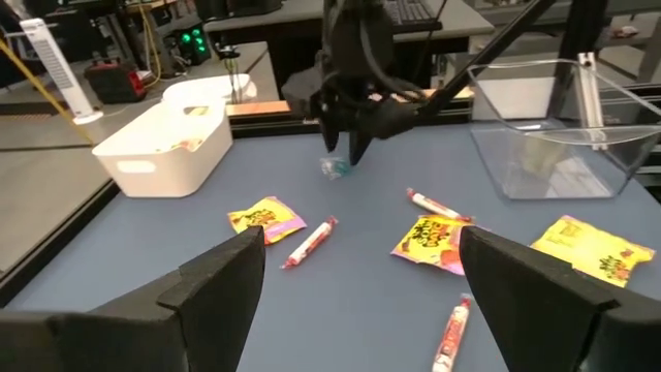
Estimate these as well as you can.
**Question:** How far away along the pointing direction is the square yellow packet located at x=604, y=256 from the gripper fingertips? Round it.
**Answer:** About 17 cm.

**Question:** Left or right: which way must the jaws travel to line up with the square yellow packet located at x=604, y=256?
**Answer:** Right, judging by the image.

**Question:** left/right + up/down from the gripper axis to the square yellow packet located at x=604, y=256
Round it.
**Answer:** It's 24 cm to the right and 11 cm down in the gripper's frame.

